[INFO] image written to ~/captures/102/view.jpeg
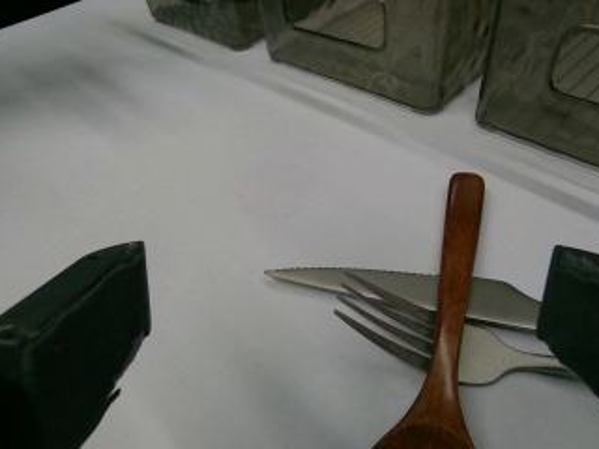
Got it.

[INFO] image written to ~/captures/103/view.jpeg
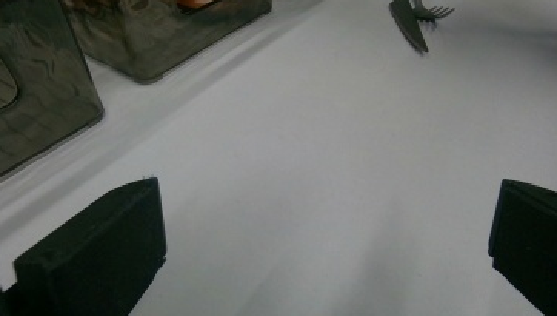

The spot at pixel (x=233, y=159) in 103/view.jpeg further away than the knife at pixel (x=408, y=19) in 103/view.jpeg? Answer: Nope
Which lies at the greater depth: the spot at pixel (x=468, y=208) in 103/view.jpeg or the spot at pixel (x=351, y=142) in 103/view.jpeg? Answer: spot at pixel (x=351, y=142) in 103/view.jpeg
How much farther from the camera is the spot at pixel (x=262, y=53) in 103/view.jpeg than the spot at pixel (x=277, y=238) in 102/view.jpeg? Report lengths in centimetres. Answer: 6.7
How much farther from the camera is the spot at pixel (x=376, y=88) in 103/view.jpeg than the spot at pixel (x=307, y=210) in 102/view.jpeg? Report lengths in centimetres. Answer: 3.5
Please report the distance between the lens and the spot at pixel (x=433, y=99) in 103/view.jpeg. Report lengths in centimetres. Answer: 23.0
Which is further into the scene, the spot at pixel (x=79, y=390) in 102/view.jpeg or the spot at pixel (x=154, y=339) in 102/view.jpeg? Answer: spot at pixel (x=154, y=339) in 102/view.jpeg
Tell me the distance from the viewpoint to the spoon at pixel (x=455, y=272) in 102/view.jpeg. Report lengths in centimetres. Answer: 15.6
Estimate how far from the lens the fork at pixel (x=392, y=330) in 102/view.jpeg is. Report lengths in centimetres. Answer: 15.0
